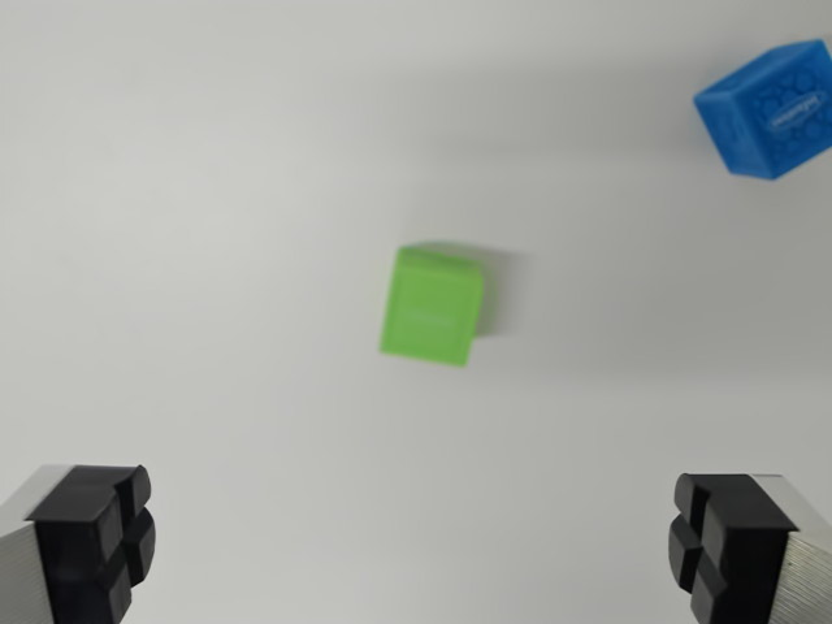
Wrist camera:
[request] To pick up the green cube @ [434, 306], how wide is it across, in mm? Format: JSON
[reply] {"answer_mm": 54}
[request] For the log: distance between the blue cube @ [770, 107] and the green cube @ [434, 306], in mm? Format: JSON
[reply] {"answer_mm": 207}
